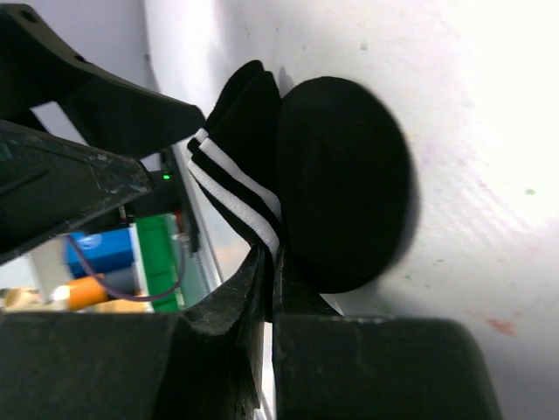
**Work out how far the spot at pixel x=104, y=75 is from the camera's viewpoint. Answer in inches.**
7.4 in

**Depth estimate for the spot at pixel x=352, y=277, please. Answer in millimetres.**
112 mm

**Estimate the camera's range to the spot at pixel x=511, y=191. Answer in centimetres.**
6.5 cm

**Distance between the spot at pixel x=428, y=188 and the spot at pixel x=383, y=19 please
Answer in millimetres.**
44 mm

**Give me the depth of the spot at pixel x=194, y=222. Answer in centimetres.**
42.6 cm

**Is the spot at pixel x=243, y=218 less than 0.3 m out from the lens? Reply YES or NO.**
YES

